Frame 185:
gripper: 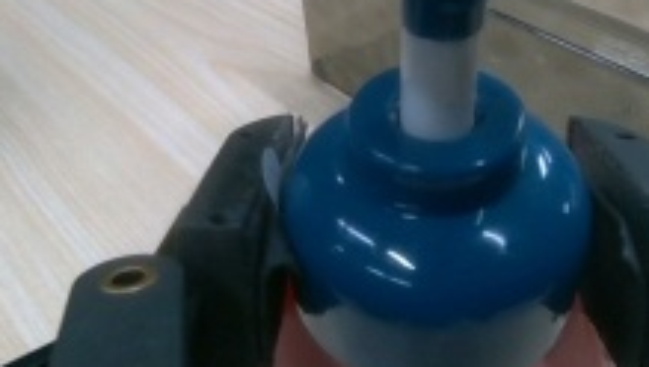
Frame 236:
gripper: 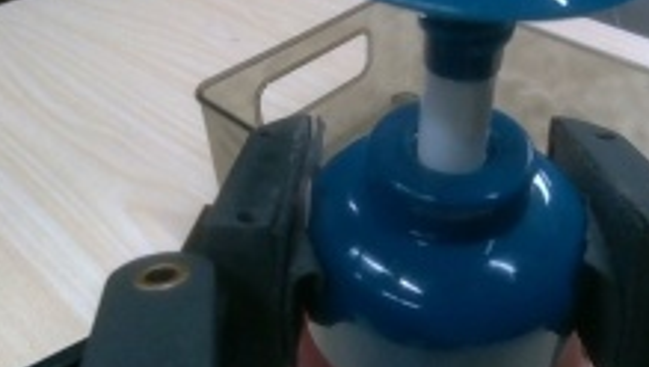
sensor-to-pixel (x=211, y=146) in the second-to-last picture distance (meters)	0.283
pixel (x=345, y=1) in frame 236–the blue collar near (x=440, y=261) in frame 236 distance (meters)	0.469
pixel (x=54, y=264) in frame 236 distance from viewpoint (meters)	0.317
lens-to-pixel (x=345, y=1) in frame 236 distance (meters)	0.508
